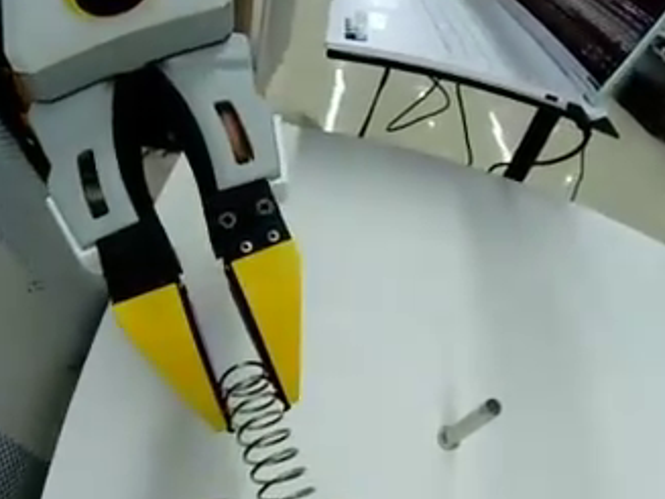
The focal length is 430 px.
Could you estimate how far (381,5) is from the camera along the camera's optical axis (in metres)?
0.409

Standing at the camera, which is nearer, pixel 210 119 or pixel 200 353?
pixel 200 353

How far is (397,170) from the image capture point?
1.453 feet

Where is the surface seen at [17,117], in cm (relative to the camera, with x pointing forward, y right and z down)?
(19.5, -17.7, -8.7)

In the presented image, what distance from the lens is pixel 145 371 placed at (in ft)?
0.809

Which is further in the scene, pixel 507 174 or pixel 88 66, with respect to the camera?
pixel 507 174

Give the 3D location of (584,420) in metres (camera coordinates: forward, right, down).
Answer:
(0.291, 0.214, 0.128)

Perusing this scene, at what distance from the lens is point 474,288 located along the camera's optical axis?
35.5 centimetres

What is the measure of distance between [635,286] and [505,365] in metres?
0.267

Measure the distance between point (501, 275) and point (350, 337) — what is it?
0.546ft

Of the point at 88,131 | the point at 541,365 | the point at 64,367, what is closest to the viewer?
the point at 88,131

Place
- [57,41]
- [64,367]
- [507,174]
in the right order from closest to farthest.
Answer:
1. [57,41]
2. [64,367]
3. [507,174]

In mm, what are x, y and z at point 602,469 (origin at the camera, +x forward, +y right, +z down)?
(264, 227, 161)

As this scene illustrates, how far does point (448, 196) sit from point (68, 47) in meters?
0.382

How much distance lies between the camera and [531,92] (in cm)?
33.2

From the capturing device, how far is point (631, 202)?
7.607ft

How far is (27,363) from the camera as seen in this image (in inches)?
8.34

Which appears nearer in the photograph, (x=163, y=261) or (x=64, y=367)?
(x=163, y=261)

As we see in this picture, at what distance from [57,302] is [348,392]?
0.204 m

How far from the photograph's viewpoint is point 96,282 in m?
0.275

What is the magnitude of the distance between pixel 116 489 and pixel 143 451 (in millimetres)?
29

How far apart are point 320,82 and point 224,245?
2260 millimetres

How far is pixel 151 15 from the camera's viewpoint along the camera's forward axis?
0.373ft
